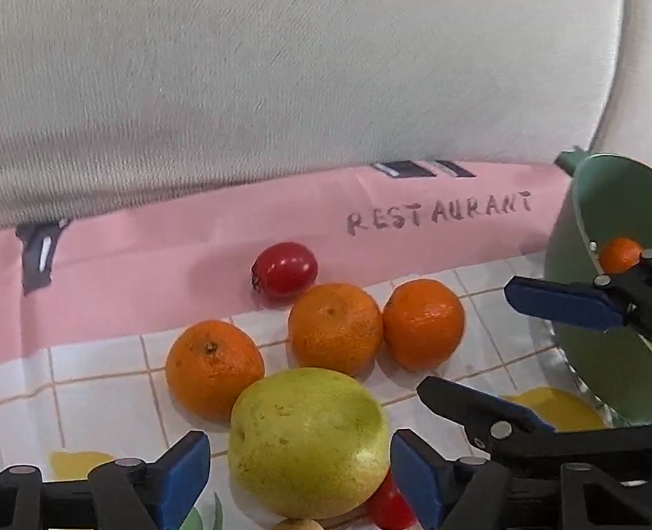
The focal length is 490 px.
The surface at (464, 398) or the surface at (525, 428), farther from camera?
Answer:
The surface at (464, 398)
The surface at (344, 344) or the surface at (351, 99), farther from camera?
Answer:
The surface at (351, 99)
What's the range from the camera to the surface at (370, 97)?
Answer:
13.6 inches
